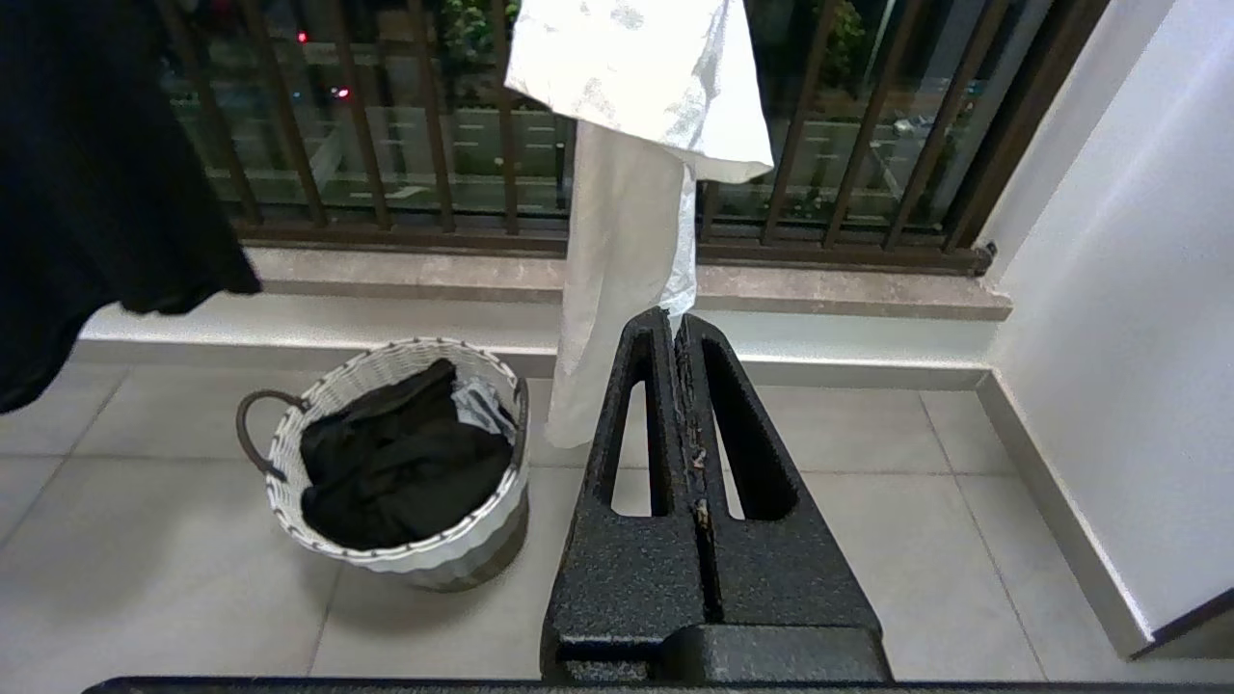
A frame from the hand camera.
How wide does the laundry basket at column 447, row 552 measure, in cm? Approx. 37.0 cm.
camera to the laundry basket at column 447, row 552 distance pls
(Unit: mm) Approx. 848 mm.
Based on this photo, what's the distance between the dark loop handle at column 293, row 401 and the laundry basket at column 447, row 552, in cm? Approx. 33.3 cm.
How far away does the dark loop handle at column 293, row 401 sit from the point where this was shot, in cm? Approx. 92.6 cm.
